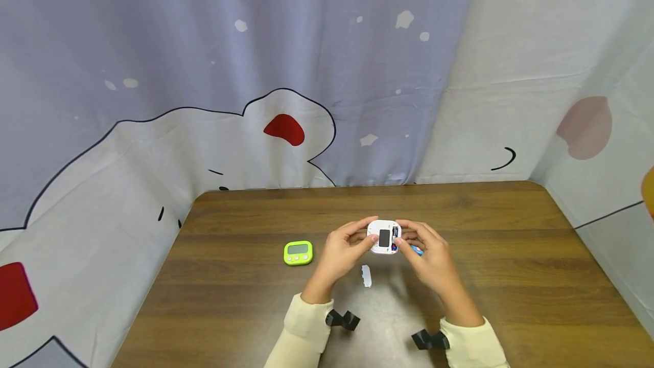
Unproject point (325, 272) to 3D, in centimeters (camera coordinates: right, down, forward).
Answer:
(-0.8, 16.1, 41.6)

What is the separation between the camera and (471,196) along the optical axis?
0.696 meters

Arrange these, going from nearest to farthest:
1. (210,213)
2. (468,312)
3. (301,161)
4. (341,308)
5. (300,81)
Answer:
(468,312) → (300,81) → (341,308) → (301,161) → (210,213)

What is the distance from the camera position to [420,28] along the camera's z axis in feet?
1.427

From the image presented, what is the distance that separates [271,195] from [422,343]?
1.826 ft

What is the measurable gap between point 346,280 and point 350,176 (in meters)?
0.310

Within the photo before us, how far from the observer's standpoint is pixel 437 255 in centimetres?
40.0

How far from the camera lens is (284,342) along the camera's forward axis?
40.1 cm

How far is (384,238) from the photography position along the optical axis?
17.85 inches

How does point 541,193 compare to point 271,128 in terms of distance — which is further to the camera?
point 541,193

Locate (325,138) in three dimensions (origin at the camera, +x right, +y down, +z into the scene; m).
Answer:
(-0.013, -0.125, 0.609)

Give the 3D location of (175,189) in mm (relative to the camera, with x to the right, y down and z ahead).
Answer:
(-435, 13, 703)

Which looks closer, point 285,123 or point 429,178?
point 285,123

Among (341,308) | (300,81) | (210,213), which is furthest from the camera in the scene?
(210,213)

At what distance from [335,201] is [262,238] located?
232 millimetres

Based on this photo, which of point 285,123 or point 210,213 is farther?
point 210,213

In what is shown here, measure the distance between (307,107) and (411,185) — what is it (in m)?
0.402

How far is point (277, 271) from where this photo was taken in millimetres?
596

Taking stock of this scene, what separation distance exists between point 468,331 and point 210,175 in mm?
732

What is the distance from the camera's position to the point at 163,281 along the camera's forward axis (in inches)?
24.00

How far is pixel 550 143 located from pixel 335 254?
0.625m

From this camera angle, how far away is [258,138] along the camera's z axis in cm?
62.3

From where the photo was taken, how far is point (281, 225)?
0.692 m
